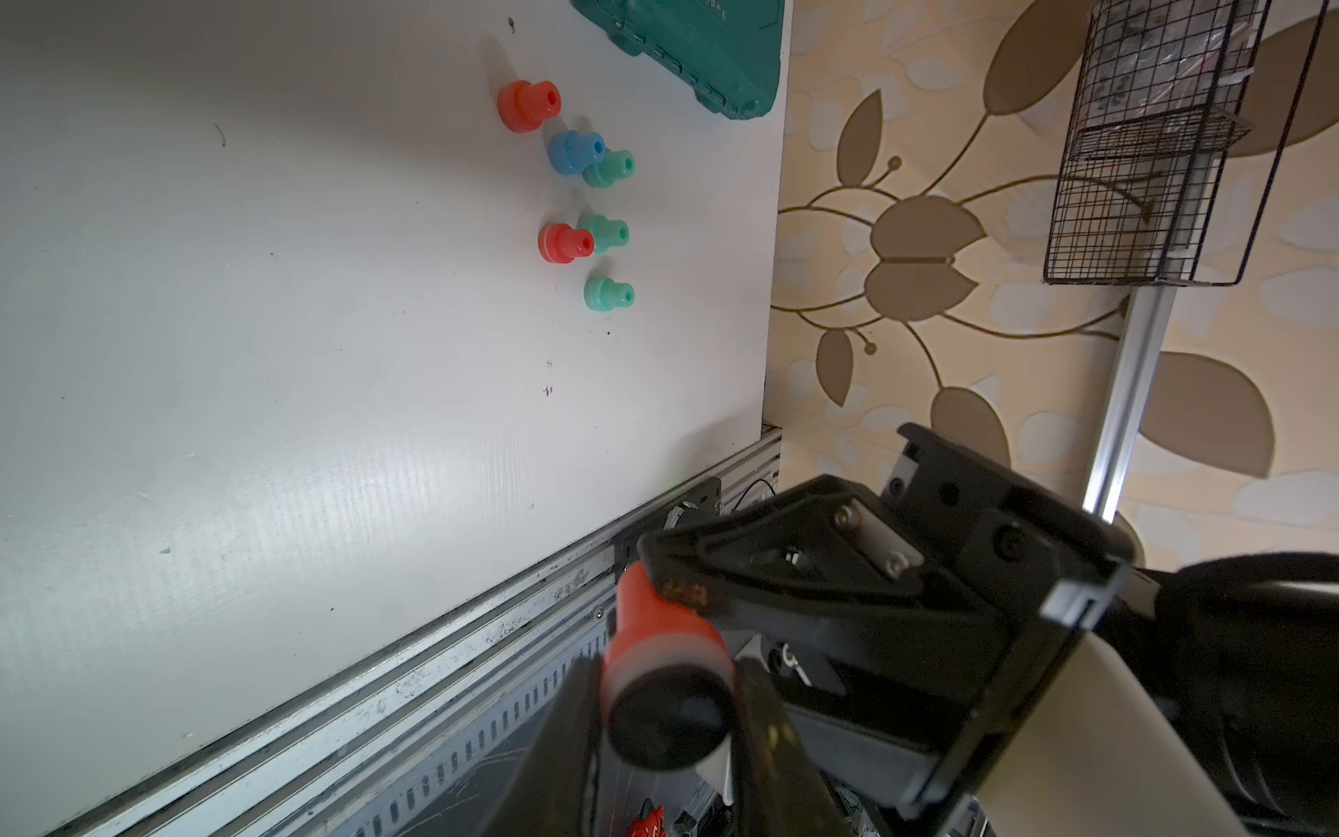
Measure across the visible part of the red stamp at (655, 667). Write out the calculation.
True span ≈ 2.4 cm
Endpoints: (603, 663), (733, 673)
Span in pixels = √((733 - 603)² + (673 - 663)²) = 130 px
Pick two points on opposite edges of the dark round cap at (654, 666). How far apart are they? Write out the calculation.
True span ≈ 2.4 cm
Endpoints: (602, 662), (734, 673)
Span in pixels = √((734 - 602)² + (673 - 662)²) = 132 px
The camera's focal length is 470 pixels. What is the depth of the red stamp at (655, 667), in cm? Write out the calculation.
Depth = focal length · true span / span in pixels = 470 · 2.4 / 130 = 8.7 cm
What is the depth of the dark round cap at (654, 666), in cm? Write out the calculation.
Depth = focal length · true span / span in pixels = 470 · 2.4 / 132 = 8.5 cm
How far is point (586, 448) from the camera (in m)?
0.415
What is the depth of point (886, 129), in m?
0.622
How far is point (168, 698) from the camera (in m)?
0.219
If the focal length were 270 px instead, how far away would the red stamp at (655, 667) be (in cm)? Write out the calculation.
Depth = focal length · true span / span in pixels = 270 · 2.4 / 130 = 5.0 cm
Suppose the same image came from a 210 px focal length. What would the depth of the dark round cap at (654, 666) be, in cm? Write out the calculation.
Depth = focal length · true span / span in pixels = 210 · 2.4 / 132 = 3.8 cm
